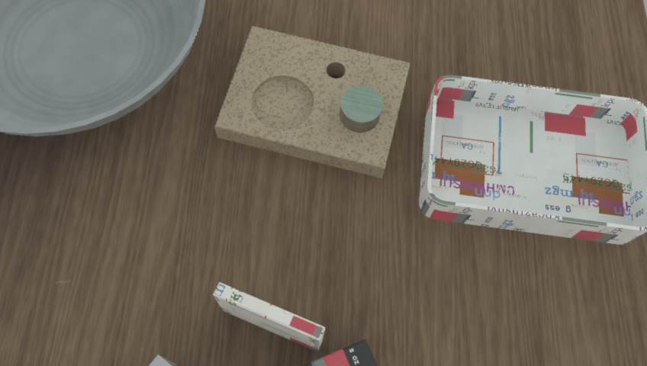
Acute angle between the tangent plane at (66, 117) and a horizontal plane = 36°
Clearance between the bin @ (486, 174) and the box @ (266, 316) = 90 millimetres
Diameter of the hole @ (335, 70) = 11 millimetres
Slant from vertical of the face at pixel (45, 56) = 90°
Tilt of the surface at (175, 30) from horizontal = 42°
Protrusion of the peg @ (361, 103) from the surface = 12 millimetres
